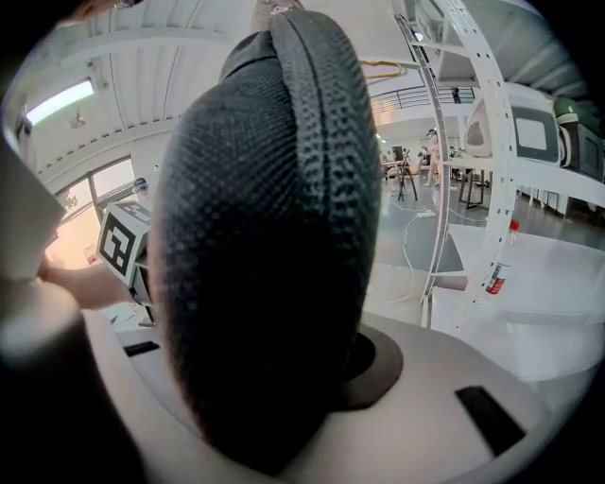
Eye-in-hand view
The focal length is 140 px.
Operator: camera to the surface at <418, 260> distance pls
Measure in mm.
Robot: Roughly 945 millimetres.
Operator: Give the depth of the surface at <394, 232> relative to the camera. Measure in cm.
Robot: Roughly 146.0 centimetres.
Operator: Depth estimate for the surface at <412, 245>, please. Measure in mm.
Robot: Roughly 1144 millimetres.
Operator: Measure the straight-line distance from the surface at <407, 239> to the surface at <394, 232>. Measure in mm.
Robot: Roughly 227 millimetres.
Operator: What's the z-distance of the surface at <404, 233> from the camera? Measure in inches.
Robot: Roughly 54.3 inches.
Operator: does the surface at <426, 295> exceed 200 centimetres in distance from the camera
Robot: No.
